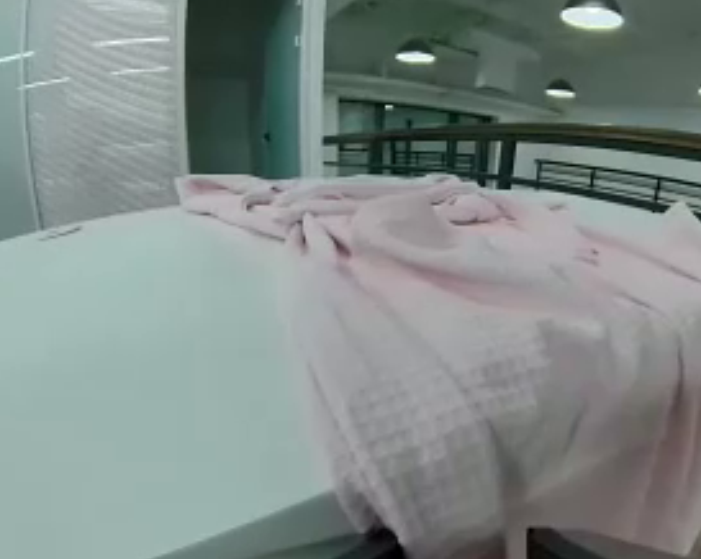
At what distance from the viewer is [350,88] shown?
6206 millimetres

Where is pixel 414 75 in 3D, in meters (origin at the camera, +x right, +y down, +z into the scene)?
(0.915, -3.443, 6.208)

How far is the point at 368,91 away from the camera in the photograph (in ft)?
20.754

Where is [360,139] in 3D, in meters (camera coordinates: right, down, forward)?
(0.050, -1.057, 2.938)

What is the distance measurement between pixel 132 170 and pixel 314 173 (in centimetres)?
142.4

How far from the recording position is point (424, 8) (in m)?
5.401

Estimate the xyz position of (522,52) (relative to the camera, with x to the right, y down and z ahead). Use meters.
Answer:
(2.405, -3.638, 5.254)

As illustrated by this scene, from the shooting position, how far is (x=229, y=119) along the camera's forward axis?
5737 millimetres

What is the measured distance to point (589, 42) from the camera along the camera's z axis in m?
5.300

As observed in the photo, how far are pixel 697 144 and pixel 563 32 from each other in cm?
625.5

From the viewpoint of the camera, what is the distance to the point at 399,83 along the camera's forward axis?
242.86 inches

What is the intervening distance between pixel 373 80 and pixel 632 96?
177.79 inches

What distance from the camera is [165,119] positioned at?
2.892 metres

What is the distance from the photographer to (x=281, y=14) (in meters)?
3.388

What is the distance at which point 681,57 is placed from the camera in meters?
4.272
